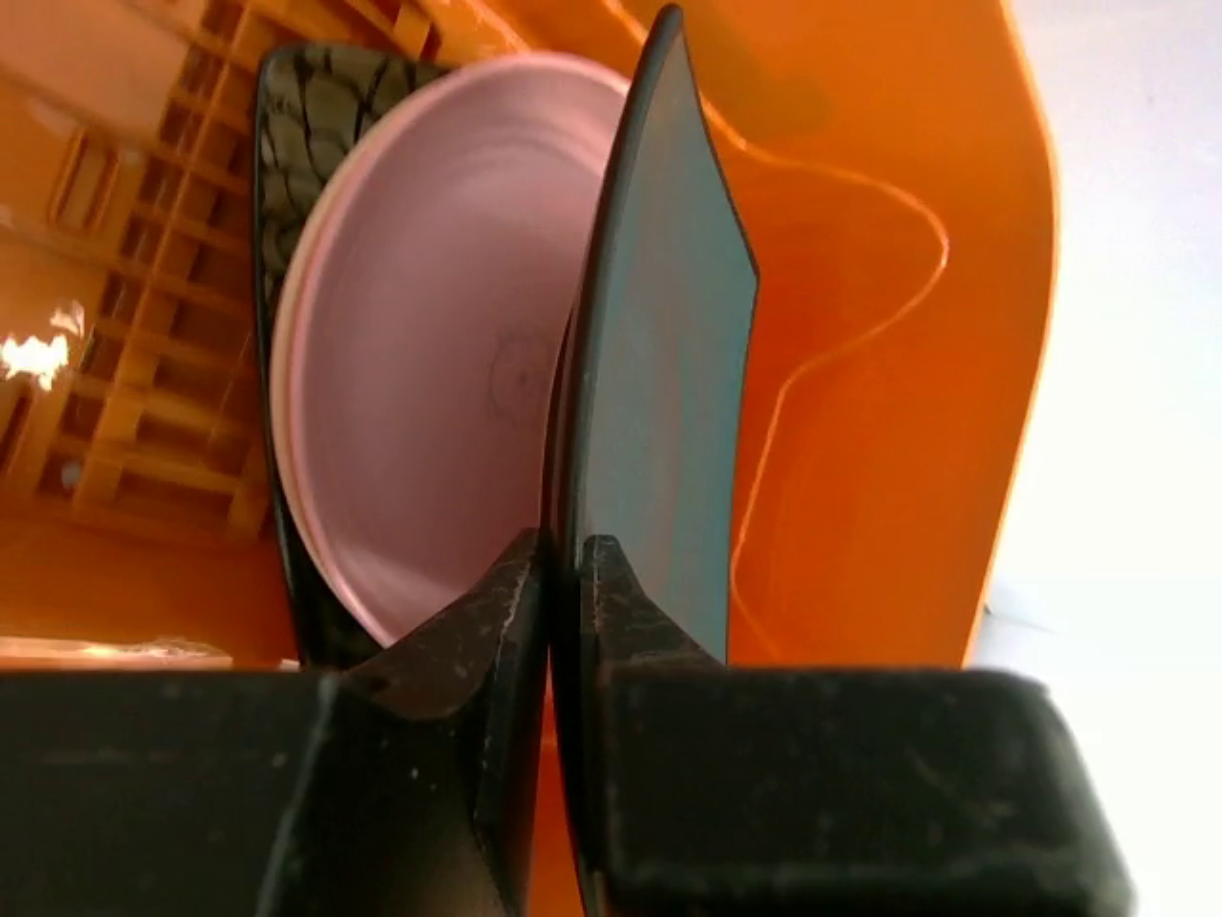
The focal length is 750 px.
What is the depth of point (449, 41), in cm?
23.9
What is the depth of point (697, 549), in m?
0.233
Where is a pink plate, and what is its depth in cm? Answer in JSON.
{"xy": [417, 342], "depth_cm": 21.6}
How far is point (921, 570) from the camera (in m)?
0.303
